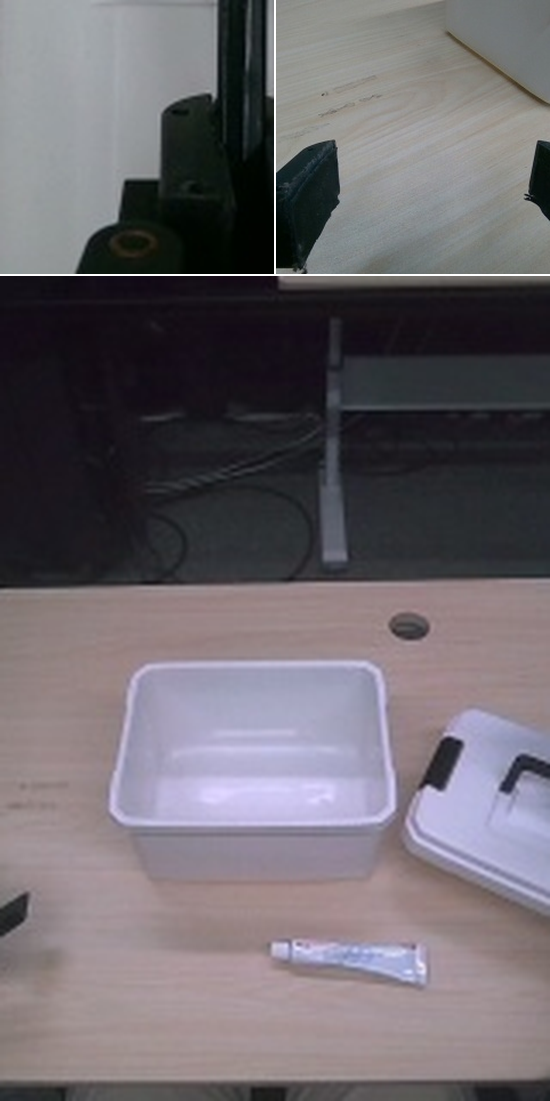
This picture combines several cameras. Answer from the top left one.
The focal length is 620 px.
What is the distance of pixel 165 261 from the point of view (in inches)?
2.79

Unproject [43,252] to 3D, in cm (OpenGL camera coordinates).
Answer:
(-2.7, -3.3, -18.2)

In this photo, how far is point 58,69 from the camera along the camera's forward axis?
0.186m

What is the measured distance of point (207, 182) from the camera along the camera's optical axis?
8.3 centimetres

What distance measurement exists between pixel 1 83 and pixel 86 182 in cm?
3.9

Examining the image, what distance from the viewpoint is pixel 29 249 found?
0.599 ft

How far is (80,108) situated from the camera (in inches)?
7.26

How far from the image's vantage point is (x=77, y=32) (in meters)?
0.186

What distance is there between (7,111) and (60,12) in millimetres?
34

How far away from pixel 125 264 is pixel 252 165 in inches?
1.17

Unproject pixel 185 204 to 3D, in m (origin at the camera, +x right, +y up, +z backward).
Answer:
(0.006, -0.009, -0.079)

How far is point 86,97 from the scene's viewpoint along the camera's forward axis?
0.605ft

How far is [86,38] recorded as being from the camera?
185mm

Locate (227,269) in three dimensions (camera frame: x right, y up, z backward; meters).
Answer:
(0.012, -0.017, -0.080)

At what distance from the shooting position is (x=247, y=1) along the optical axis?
91 mm
